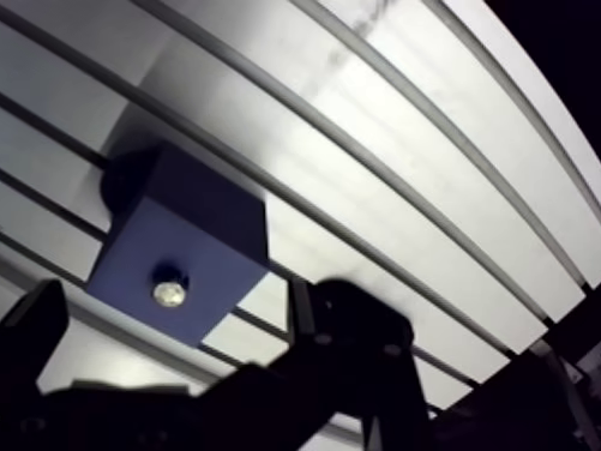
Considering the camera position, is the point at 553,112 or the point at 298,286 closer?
the point at 298,286

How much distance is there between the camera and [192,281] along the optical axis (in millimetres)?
233

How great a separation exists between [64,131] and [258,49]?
12.7 centimetres

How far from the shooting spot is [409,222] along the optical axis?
1.023 feet

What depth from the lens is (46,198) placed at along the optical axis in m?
0.280

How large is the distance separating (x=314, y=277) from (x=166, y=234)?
0.139m

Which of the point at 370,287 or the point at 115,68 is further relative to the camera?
the point at 370,287

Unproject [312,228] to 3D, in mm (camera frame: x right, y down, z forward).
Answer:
(8, 2, 306)

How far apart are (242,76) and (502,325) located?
1.008ft

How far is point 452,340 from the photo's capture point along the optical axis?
38.3cm

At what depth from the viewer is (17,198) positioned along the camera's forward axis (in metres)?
0.270

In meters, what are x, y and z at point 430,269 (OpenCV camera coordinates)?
(0.098, 0.032, 0.336)

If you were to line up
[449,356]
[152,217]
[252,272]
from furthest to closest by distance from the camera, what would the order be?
[449,356] → [252,272] → [152,217]

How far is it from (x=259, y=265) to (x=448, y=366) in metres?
0.272

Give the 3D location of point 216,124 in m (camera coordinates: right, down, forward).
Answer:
(-0.048, -0.059, 0.261)

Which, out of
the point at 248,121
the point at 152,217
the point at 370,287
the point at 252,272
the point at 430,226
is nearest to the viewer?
the point at 152,217

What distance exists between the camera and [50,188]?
26.9cm

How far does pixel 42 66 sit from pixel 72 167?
69mm

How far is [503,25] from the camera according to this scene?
0.244m

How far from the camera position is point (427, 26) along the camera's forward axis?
0.789ft

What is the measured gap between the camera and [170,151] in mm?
255

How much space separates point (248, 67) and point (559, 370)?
2282 mm

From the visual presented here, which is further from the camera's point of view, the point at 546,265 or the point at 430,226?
the point at 546,265
